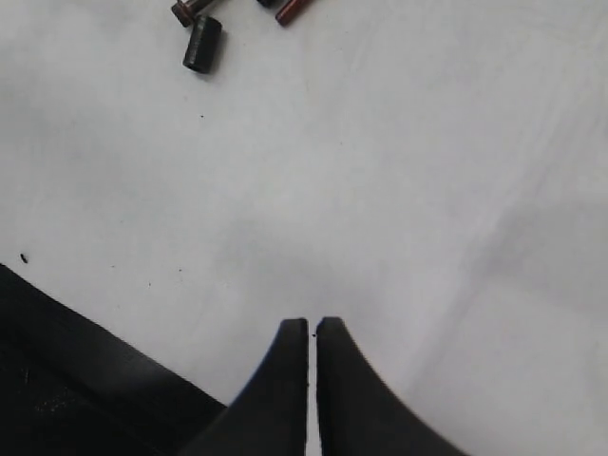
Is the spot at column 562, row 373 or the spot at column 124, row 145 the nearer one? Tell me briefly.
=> the spot at column 562, row 373
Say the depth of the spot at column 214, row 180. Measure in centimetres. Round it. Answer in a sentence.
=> It's 32cm away.
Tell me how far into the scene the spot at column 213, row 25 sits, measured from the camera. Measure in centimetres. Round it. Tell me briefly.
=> Looks like 31cm.
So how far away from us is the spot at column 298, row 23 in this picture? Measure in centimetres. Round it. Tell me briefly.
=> Roughly 32cm from the viewpoint.
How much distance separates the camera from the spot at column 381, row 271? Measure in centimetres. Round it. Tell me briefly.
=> 29cm.
